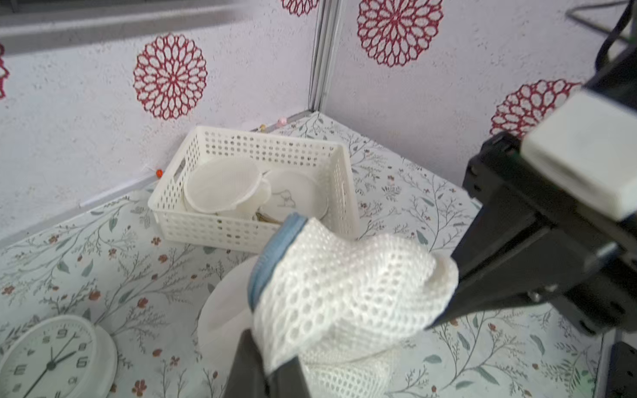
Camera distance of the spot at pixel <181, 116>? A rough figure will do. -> Approximately 604 mm
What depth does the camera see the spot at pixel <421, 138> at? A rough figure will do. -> Approximately 793 mm
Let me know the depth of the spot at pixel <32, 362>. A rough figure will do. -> Approximately 278 mm
